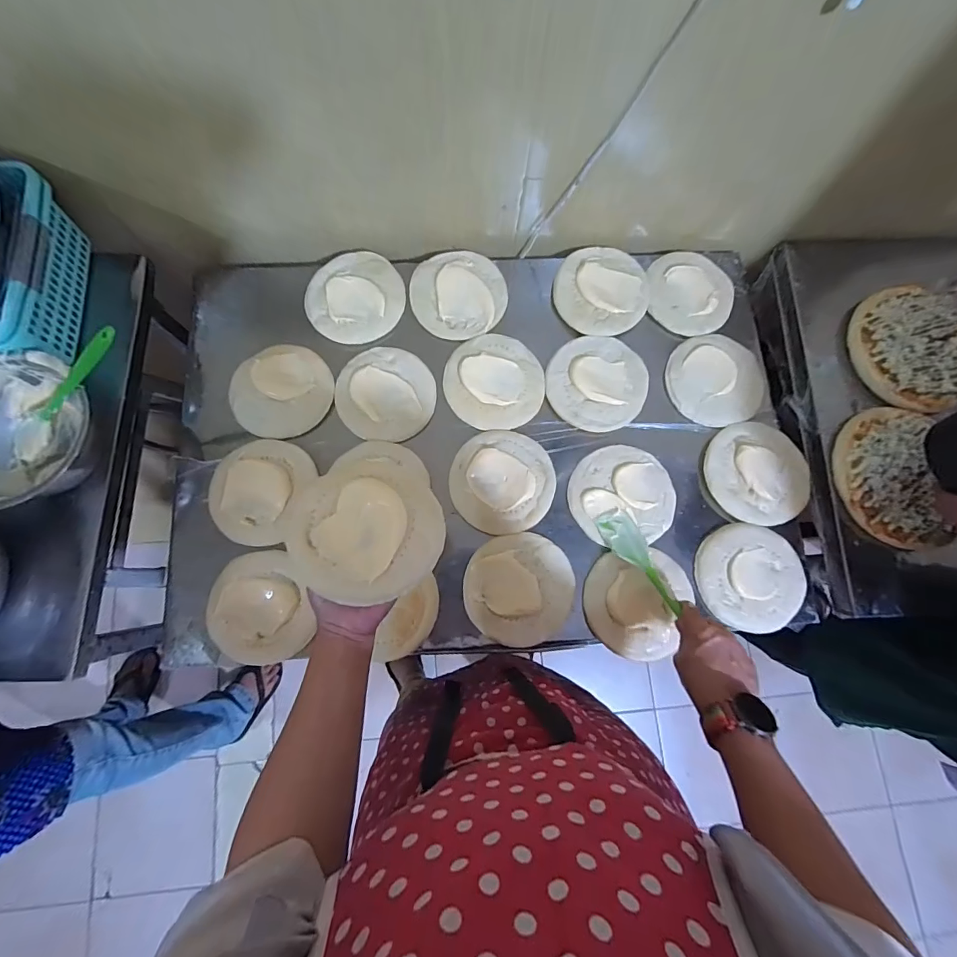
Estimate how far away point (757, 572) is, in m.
0.61
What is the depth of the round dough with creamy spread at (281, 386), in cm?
64.1
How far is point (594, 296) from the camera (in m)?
0.70
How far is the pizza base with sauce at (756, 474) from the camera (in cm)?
64.7
